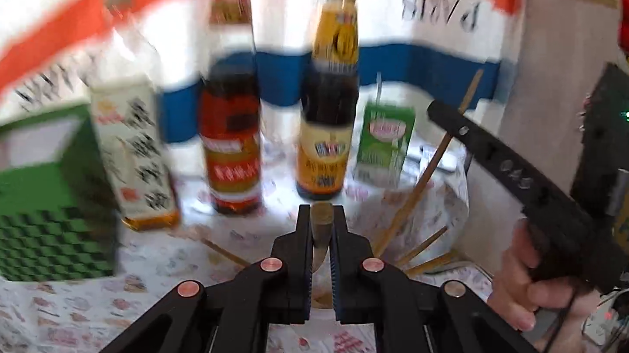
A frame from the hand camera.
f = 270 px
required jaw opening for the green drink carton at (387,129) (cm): 6.3
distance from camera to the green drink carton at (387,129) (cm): 32.8
